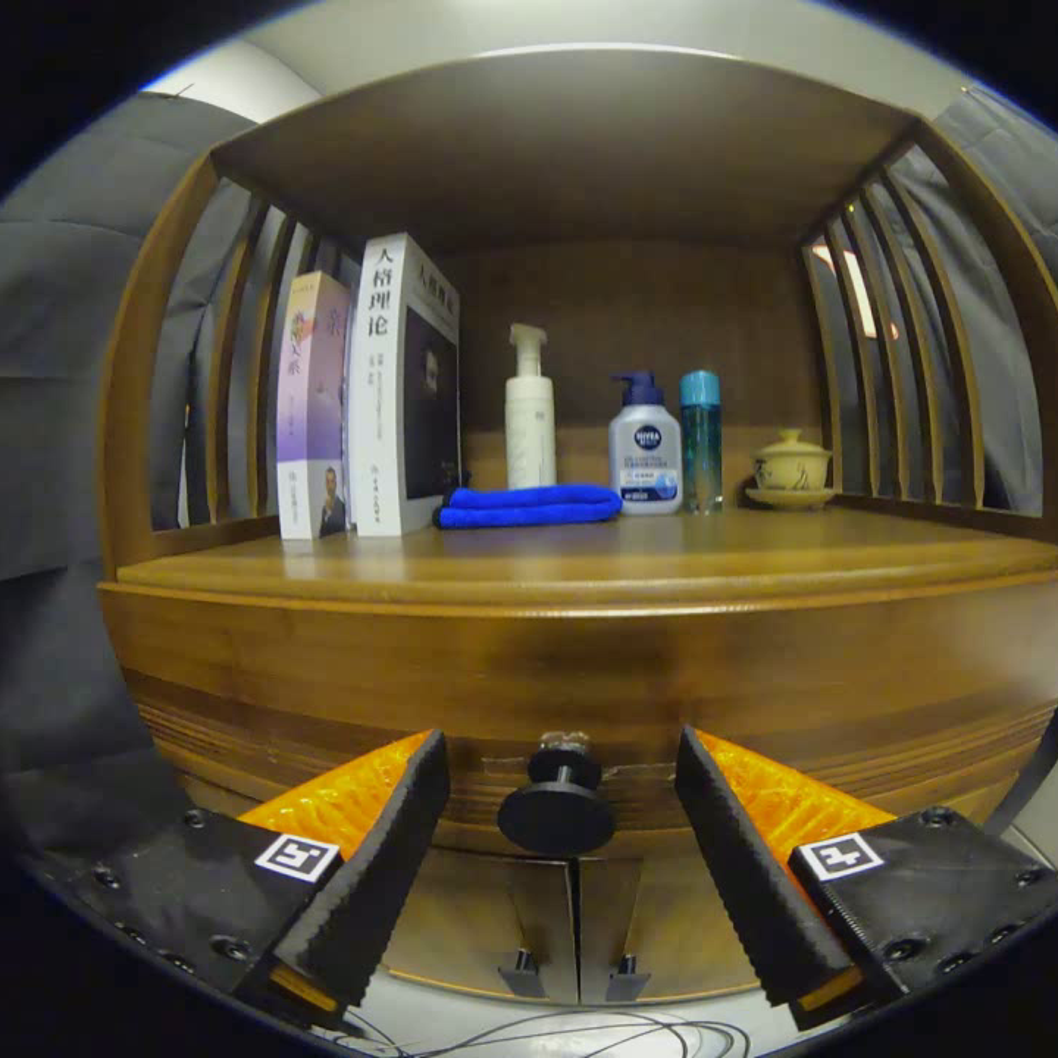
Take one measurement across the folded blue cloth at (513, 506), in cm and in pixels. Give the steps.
Actual size ≈ 13.2 cm
Edge pixels: (439, 510), (621, 502)
Size in the image = √((621 - 439)² + (510 - 502)²) = 182 px
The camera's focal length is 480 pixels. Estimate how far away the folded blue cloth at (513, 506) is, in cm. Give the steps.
Depth = focal length × actual size / size in the image = 480 × 13.2 / 182 = 34.8 cm
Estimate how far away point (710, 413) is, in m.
0.389
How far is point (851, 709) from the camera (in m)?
0.157
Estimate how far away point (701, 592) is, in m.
0.159
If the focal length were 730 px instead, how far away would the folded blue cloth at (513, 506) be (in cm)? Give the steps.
Depth = focal length × actual size / size in the image = 730 × 13.2 / 182 = 52.9 cm
